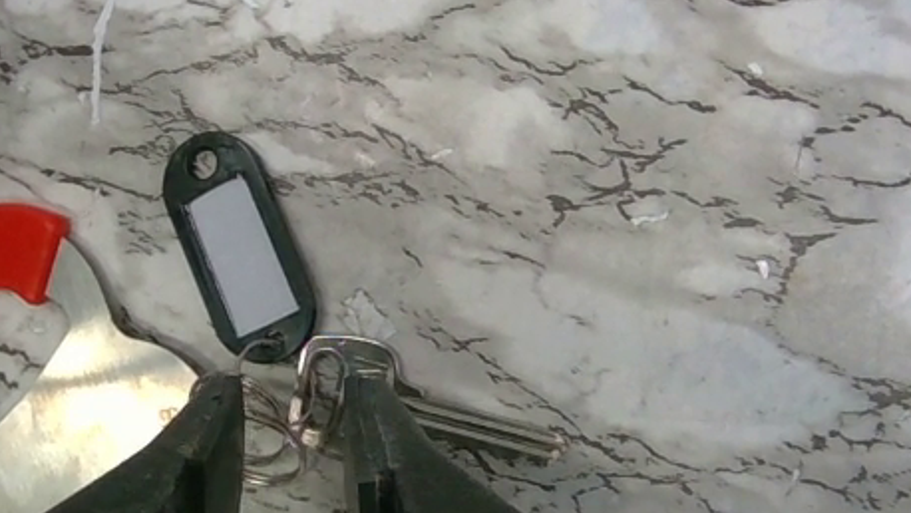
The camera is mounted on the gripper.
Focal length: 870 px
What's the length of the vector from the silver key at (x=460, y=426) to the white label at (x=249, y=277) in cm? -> 5.1
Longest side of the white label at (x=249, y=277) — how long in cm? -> 3.0
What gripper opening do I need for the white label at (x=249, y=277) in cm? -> 1.3
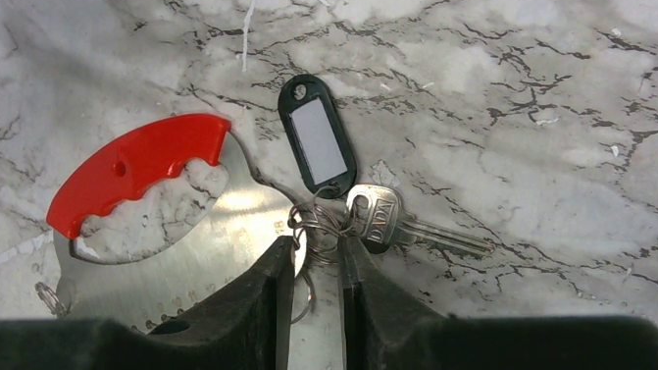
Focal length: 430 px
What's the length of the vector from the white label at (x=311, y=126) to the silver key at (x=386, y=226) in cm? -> 4.7
